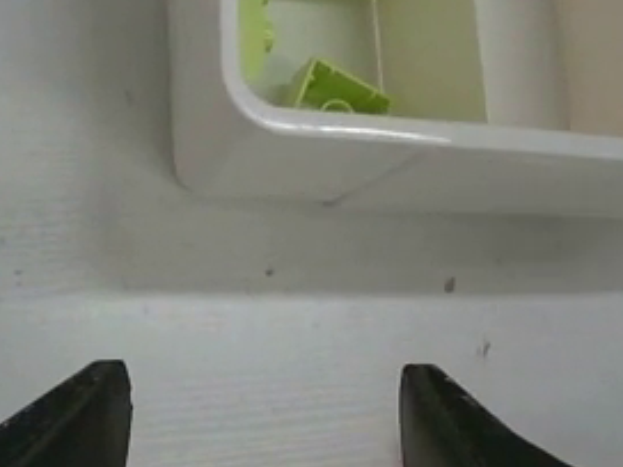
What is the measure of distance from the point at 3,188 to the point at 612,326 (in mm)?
233

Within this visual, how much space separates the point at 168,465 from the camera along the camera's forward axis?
27.4 cm

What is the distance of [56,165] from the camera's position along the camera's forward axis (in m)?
0.28

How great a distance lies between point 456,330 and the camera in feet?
1.07

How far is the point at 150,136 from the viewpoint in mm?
296

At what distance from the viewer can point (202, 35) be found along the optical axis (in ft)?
0.77

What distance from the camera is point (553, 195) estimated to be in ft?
1.01

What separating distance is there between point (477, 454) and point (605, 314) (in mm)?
272

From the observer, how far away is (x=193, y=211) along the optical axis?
296 millimetres

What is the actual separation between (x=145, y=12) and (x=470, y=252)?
14.4 cm

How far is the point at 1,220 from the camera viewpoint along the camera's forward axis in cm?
27.1

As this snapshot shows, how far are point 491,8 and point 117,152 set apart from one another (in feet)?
0.54

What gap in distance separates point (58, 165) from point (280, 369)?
96 millimetres

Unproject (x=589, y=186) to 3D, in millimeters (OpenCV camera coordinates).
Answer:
(89, -15, 288)

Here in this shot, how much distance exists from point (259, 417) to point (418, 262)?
0.08 metres

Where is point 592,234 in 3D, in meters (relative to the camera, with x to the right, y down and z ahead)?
(0.112, 0.001, 0.359)

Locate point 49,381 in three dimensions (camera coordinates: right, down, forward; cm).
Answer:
(-7.9, 4.4, 26.6)

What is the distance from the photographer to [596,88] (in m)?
0.35
